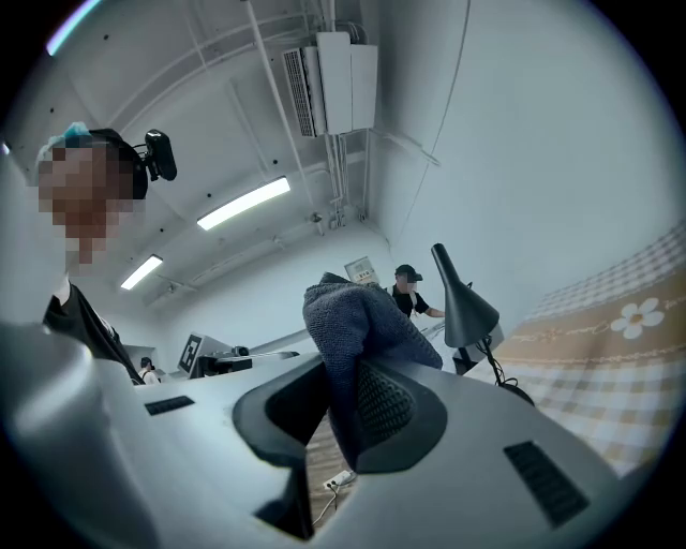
distance from camera to the spot at pixel (451,217)? [cm] Answer: 142 cm
Could you work out the distance between the spot at pixel (451,217) and the spot at pixel (458,250)? [cm] Answer: 36 cm
Out of the spot at pixel (200,247) and the spot at pixel (245,362), which one is the farther away? Answer: the spot at pixel (200,247)
Camera-to-spot at pixel (253,262) range? [cm] Answer: 342 cm
The spot at pixel (266,175) or the spot at pixel (458,250): which one is farther away from the camera? Answer: the spot at pixel (266,175)
Estimate the distance between the camera and the spot at pixel (348,175). [cm] Answer: 259 cm
I want to know how far the spot at pixel (348,175) is from the spot at pixel (245,362). [cm] Answer: 303 cm
